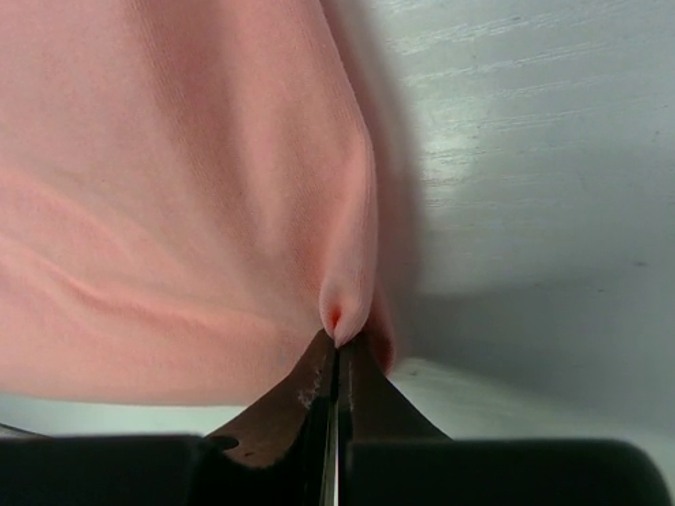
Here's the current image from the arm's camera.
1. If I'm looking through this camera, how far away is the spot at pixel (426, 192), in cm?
~11.9 cm
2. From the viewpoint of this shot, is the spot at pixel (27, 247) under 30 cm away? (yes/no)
yes
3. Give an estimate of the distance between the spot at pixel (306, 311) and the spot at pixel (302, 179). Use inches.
~1.4 in
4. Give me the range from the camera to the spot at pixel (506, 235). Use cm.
~11.4 cm
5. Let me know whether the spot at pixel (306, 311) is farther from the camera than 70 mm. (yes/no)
yes
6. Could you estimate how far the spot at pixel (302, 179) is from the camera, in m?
~0.126 m
